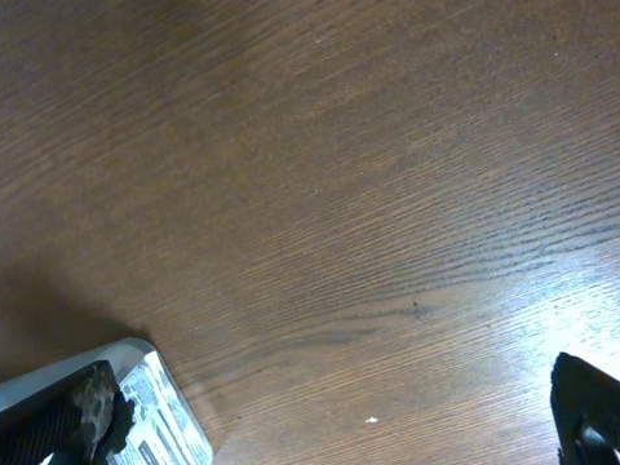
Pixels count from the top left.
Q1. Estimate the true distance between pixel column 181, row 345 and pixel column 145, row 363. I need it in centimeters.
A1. 2.6 cm.

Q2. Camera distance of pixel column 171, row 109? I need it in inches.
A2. 9.6 in.

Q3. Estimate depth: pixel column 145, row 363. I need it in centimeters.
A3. 26.4 cm.

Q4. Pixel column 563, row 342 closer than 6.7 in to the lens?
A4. No.

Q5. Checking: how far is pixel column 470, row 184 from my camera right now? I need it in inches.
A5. 9.3 in.

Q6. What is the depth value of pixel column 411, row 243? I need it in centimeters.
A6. 24.8 cm.

